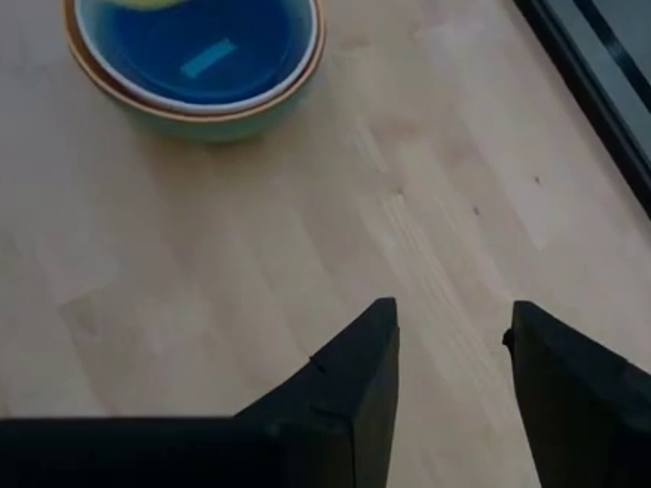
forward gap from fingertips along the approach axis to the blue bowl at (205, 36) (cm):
31.4
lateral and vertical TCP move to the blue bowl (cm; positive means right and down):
-16.4, -7.3
